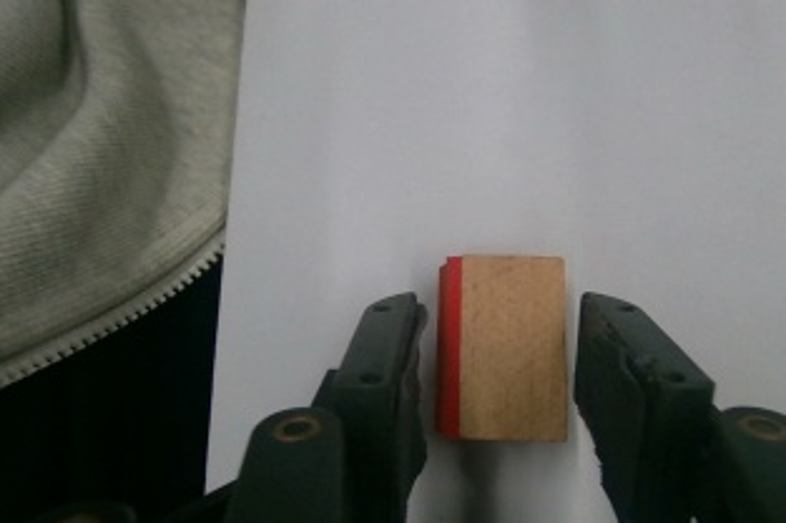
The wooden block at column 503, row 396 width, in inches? 0.9 in
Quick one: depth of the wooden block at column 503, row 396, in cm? 10.3 cm
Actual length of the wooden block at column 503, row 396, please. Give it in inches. 1.3 in
